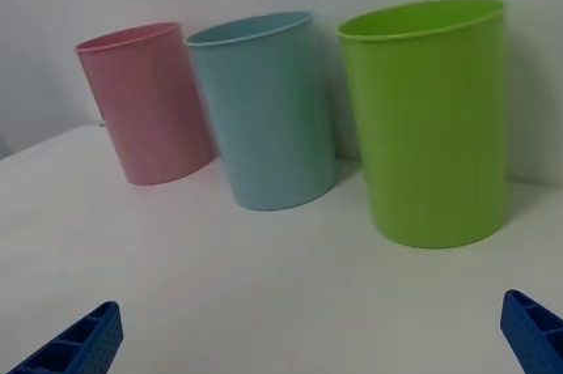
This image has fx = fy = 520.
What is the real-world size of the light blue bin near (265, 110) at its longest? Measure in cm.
26.9 cm
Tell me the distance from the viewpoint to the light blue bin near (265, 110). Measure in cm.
60.2 cm
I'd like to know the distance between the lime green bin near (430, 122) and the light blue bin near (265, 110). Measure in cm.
21.2 cm
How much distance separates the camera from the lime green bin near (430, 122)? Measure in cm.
46.5 cm
